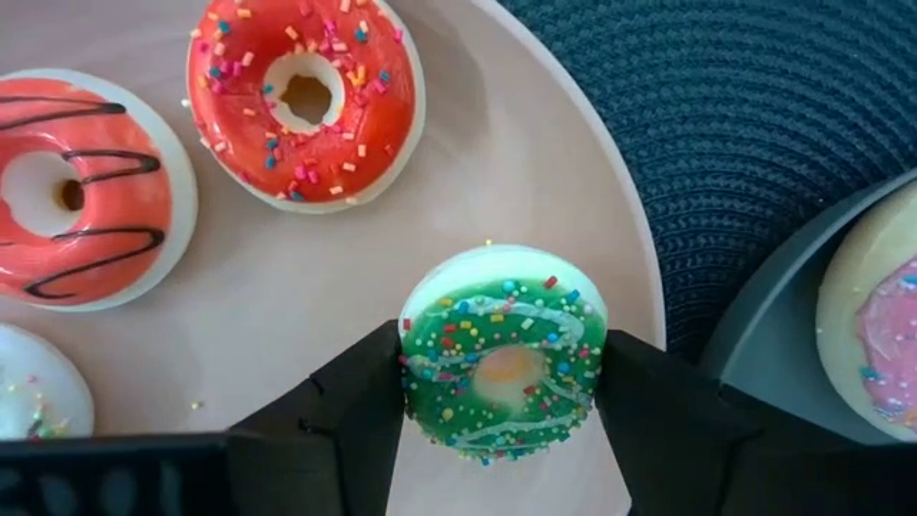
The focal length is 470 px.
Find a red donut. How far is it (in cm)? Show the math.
Position in the image: (317, 165)
Edges: (191, 106), (424, 106)
Size in the image = 424 − 191 = 233 px
True size ≈ 4.3 cm
Distance from the camera = focal length × true size ÷ size in the image = 470 × 4.3 ÷ 233 = 8.7 cm
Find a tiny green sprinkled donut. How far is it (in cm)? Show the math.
Position in the image: (505, 314)
Edges: (403, 354), (601, 354)
Size in the image = 601 − 403 = 198 px
True size ≈ 3.8 cm
Distance from the camera = focal length × true size ÷ size in the image = 470 × 3.8 ÷ 198 = 9.0 cm
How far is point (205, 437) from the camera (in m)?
0.035
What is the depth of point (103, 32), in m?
0.094
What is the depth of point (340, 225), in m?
0.113
